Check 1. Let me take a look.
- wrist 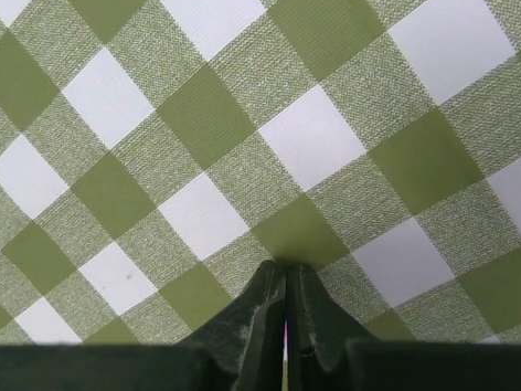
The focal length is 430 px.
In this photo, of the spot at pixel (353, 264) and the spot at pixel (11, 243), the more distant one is the spot at pixel (11, 243).
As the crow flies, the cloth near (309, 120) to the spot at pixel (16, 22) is 9.9 centimetres.
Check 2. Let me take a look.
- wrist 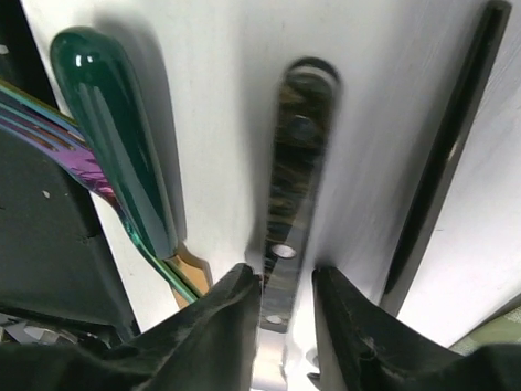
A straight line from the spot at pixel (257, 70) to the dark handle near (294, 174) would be 2.8 centimetres long.
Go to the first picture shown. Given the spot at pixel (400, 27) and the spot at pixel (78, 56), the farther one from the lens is the spot at pixel (78, 56).
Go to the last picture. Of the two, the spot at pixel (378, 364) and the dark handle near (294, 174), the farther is the dark handle near (294, 174).
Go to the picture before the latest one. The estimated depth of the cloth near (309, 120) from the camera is 13.1 centimetres.
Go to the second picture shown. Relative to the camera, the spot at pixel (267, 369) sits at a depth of 22.1 centimetres.
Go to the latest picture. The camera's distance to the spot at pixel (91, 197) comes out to 15.1 centimetres.
